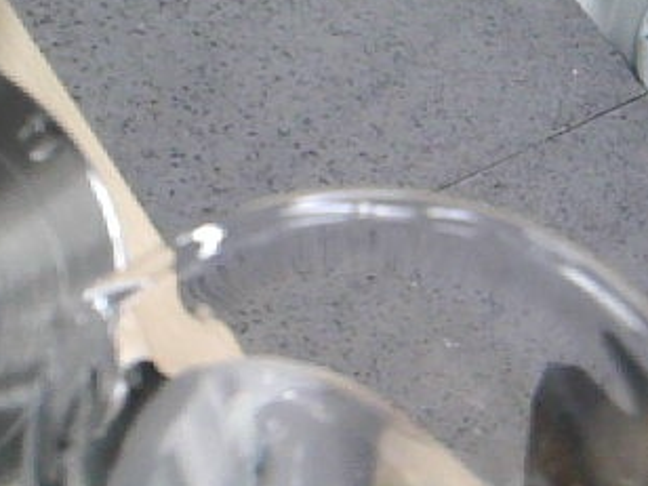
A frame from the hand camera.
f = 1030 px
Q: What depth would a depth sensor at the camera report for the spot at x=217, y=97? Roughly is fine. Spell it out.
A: thirty-four centimetres
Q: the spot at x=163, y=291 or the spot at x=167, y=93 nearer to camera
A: the spot at x=163, y=291
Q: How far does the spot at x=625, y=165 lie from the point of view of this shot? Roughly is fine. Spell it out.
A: forty-six centimetres
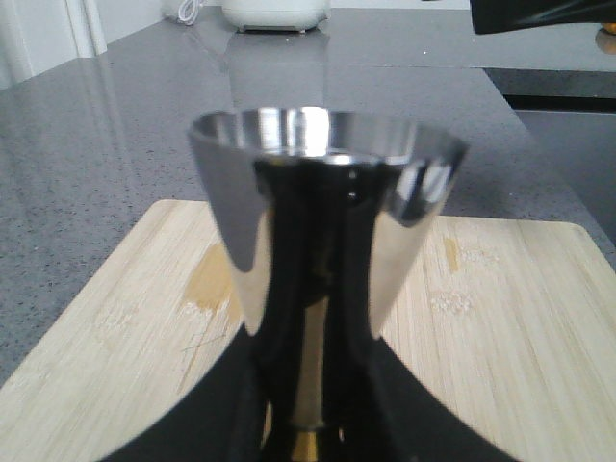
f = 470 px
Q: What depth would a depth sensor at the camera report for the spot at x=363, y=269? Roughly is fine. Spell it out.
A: seven centimetres
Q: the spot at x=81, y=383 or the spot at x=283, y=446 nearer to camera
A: the spot at x=283, y=446
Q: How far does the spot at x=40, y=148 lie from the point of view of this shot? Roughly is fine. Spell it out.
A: forty-five centimetres
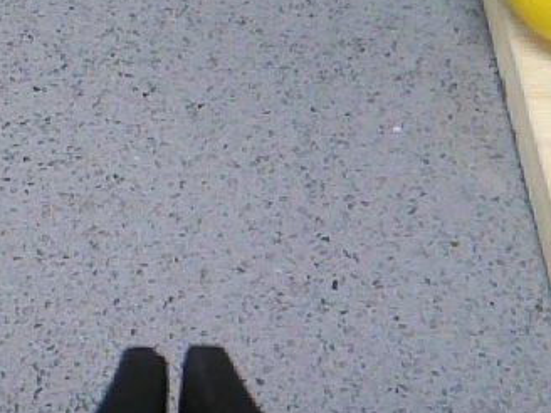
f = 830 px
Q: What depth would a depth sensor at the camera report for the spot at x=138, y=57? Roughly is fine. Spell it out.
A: thirty-four centimetres
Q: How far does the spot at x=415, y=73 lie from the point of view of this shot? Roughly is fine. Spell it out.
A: thirty-five centimetres
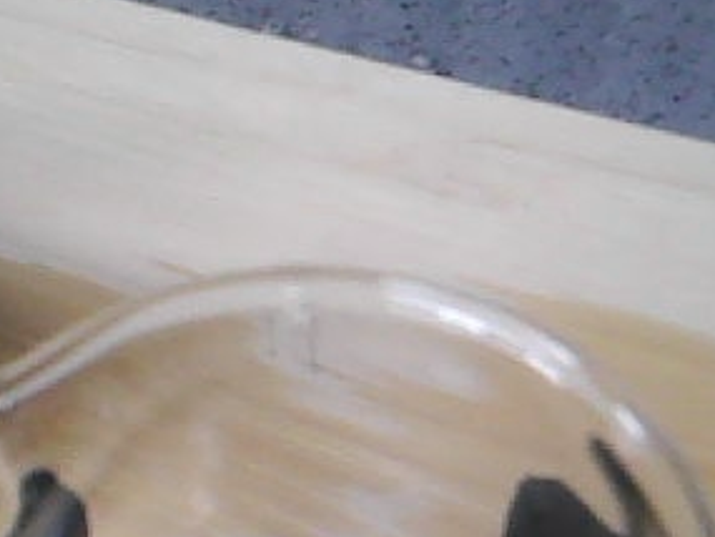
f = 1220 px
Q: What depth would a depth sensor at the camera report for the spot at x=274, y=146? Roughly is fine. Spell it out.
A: twenty-one centimetres
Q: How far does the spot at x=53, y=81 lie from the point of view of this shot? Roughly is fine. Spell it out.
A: twenty-three centimetres
